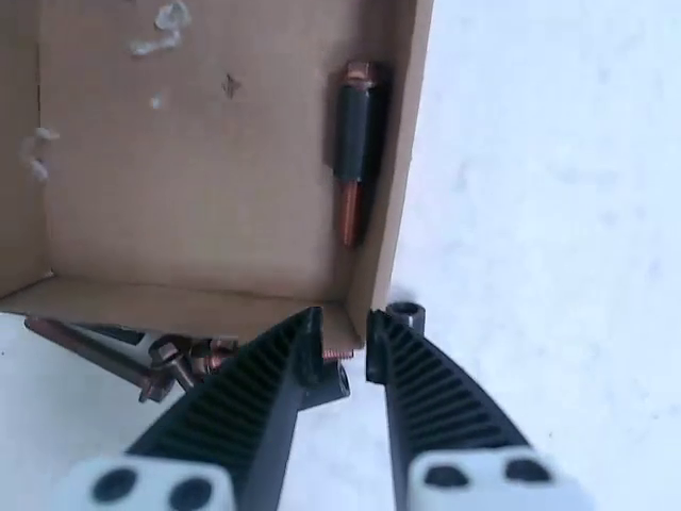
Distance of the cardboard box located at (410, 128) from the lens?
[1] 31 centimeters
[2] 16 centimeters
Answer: [2]
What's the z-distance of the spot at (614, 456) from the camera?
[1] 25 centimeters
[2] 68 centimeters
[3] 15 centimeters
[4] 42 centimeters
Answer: [1]
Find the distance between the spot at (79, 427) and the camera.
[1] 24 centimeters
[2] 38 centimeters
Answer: [1]
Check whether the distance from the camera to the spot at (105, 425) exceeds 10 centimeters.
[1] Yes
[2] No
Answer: [1]
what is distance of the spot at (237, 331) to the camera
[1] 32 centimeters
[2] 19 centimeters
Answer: [2]
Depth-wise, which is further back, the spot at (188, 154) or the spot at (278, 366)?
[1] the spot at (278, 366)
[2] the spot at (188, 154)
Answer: [2]
